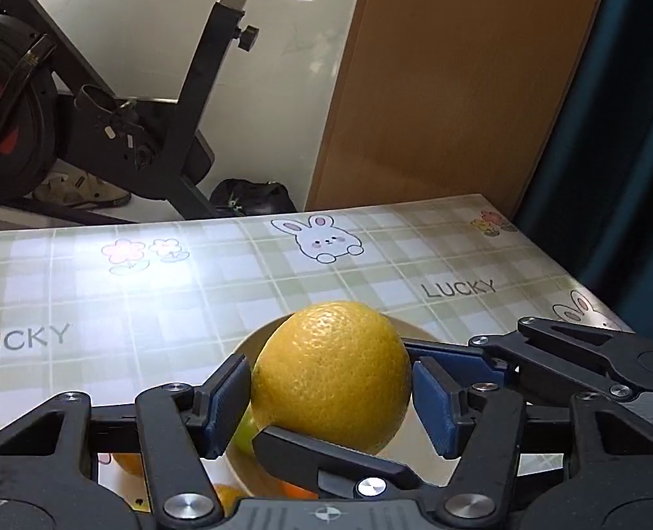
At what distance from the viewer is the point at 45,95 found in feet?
2.98

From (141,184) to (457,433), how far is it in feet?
3.58

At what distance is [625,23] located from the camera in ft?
1.57

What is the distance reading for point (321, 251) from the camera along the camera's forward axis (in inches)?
18.65

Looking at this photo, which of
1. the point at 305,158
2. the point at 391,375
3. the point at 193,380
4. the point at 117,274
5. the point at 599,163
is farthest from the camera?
the point at 305,158

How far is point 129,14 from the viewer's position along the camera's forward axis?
1.08 m

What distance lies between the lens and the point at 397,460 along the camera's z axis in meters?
0.30

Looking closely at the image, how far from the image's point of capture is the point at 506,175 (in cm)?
66.1

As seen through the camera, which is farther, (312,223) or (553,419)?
(312,223)

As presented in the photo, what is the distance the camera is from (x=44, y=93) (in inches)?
35.56

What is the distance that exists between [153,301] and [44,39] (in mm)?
845

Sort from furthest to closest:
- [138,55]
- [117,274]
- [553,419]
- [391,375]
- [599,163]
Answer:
[138,55] → [599,163] → [117,274] → [391,375] → [553,419]

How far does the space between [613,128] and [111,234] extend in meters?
0.63

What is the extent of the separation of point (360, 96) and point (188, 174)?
58.2 centimetres

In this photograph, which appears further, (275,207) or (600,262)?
(275,207)

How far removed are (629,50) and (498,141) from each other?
23.5 centimetres

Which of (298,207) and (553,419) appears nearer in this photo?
(553,419)

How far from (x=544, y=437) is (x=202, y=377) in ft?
0.89

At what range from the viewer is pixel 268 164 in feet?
4.46

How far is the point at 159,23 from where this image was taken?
43.61 inches

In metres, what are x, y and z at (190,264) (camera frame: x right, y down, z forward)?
(-0.122, -0.001, 0.418)

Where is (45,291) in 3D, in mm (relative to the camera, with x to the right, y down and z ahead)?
(-231, 23, 346)

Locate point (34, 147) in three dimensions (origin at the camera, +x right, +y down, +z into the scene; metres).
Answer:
(-0.706, -0.279, 0.976)
